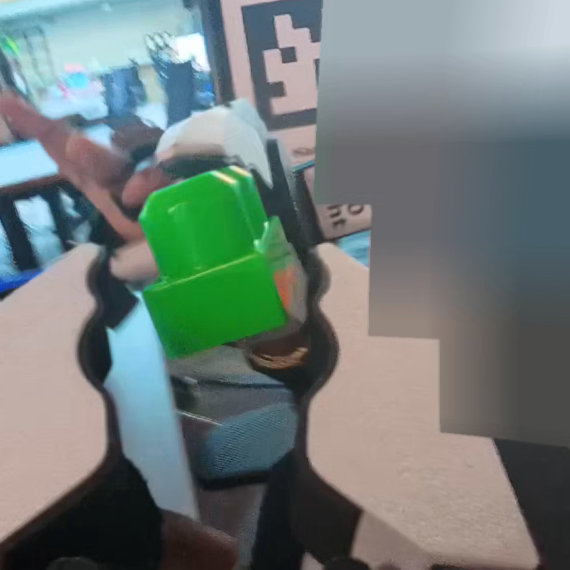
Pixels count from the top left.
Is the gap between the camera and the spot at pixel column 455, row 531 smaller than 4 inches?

yes

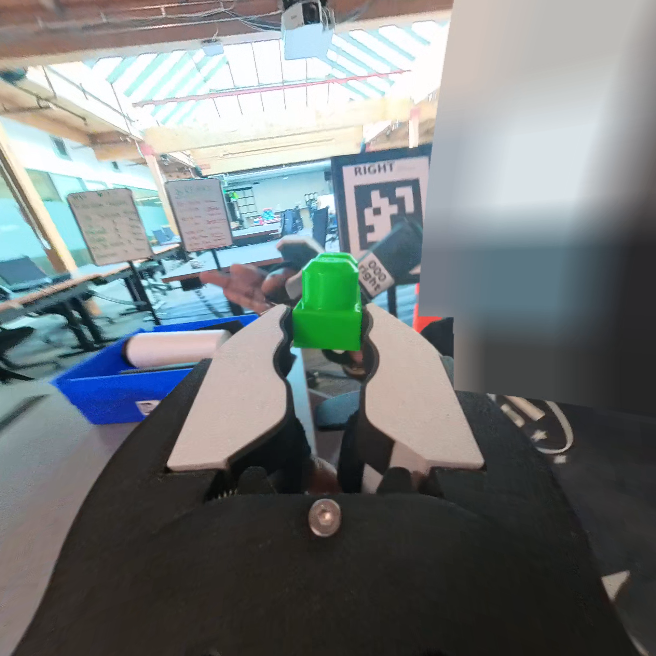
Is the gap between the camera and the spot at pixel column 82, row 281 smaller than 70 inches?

no

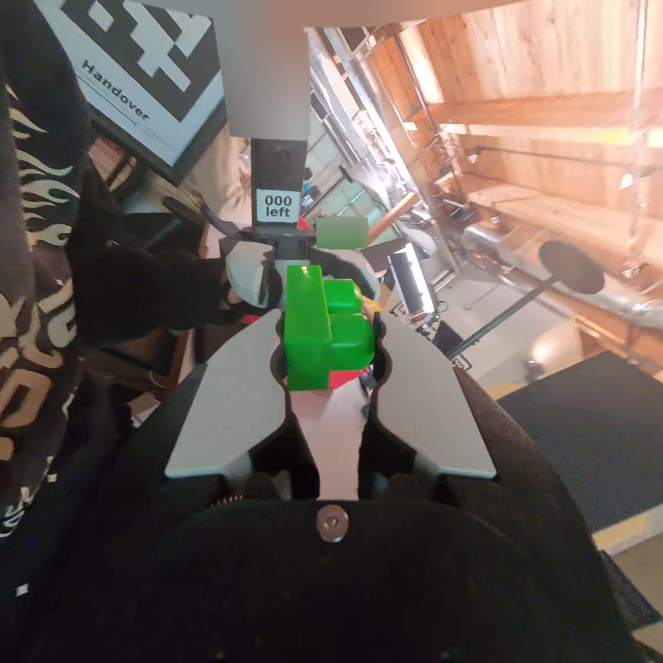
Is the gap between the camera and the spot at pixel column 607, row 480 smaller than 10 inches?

no

